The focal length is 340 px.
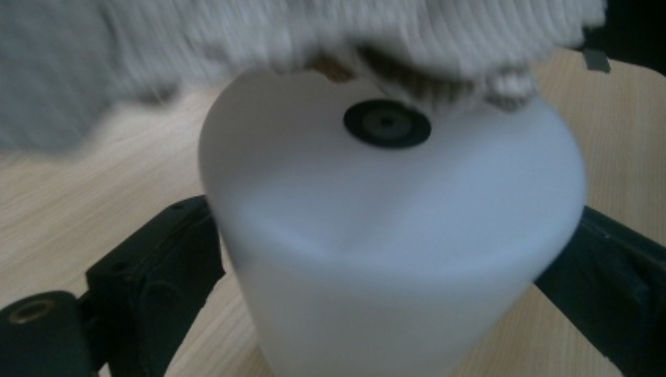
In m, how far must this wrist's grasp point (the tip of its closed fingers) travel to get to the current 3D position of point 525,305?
0.12

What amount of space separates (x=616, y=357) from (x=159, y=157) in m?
0.26

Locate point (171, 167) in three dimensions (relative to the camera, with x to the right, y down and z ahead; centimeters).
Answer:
(-11.1, -1.5, 23.4)

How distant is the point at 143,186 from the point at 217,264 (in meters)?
0.17

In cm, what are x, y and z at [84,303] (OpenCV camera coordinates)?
(-4.5, 2.1, 6.1)

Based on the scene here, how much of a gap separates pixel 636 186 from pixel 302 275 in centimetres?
28.4

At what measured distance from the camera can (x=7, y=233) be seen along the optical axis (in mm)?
194

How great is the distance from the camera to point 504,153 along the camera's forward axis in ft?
0.21

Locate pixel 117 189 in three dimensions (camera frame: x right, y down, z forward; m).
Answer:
(-0.140, 0.000, 0.219)

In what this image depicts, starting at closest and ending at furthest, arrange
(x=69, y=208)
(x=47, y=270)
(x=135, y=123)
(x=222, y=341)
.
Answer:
(x=222, y=341) → (x=47, y=270) → (x=69, y=208) → (x=135, y=123)

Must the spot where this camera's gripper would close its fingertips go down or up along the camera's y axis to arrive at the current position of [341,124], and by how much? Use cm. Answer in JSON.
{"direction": "up", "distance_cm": 2.0}

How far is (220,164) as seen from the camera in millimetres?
61

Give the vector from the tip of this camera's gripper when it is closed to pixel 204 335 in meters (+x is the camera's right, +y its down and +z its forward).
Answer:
(-0.070, 0.062, 0.046)

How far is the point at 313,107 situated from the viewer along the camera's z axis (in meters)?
0.07

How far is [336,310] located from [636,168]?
295 millimetres

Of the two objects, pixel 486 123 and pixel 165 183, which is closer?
pixel 486 123

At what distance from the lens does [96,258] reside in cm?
18.5

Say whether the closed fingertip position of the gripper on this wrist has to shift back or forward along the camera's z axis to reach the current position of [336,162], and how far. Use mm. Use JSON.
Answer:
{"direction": "back", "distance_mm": 52}

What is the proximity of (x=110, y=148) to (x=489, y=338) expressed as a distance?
0.885ft

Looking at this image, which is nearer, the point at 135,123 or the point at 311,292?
the point at 311,292

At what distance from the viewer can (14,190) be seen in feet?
0.71

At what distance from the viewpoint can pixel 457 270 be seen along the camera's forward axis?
51 mm

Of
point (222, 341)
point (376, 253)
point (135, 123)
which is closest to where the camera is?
point (376, 253)

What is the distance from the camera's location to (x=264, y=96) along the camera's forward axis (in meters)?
0.07

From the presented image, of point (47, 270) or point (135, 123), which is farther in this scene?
point (135, 123)

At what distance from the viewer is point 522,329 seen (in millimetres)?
165
